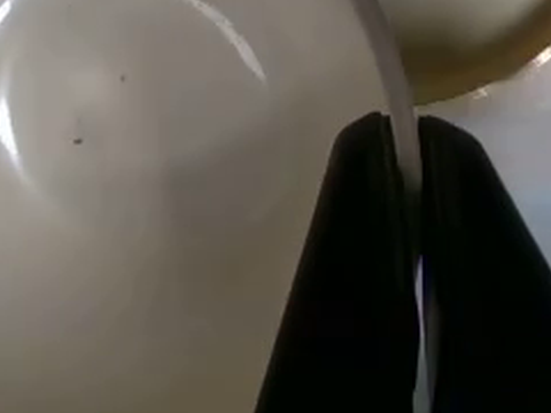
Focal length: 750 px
The photo places the cream bowl @ (12, 115) at a depth of 18.7 cm.
The depth of the spot at pixel (76, 384) is 18.0 cm.
The depth of the spot at pixel (288, 212) is 16.7 cm.
